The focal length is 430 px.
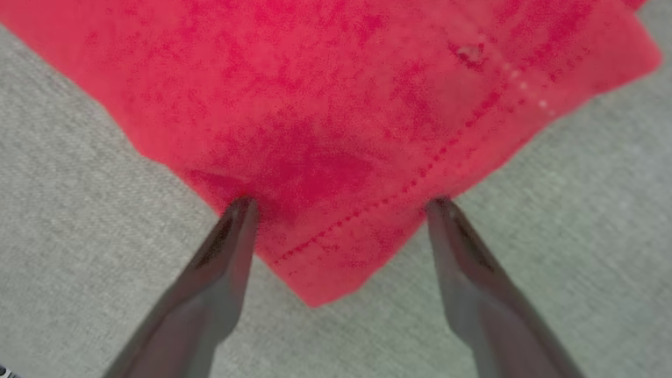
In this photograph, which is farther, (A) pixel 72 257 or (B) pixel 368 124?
(A) pixel 72 257

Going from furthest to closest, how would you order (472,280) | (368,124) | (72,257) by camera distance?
(72,257), (368,124), (472,280)

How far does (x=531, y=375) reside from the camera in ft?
0.214

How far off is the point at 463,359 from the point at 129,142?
0.366ft

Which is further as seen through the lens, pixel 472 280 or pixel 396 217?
pixel 396 217

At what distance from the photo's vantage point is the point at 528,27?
9.3cm

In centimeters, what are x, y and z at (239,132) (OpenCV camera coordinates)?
(-2.3, -1.4, 10.3)

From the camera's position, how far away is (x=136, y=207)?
11.8cm

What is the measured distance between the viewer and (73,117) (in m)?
0.111

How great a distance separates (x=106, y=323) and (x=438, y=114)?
12.1cm

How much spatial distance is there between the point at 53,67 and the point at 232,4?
5.0 cm

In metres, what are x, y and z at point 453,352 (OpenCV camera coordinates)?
(0.034, 0.048, 0.126)

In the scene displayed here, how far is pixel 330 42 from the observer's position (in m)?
0.097

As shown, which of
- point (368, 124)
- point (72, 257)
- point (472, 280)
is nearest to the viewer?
point (472, 280)

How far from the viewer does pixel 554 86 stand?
9.6 cm

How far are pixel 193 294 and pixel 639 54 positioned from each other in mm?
106

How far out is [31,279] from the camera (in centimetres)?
13.5

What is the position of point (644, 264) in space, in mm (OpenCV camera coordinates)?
(82, 20, 113)

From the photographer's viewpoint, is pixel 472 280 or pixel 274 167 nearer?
pixel 472 280

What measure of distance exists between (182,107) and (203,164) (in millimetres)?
15

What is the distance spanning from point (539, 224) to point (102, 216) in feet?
0.392

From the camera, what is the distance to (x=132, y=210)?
11.9cm

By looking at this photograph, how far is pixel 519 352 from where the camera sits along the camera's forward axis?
0.069 meters
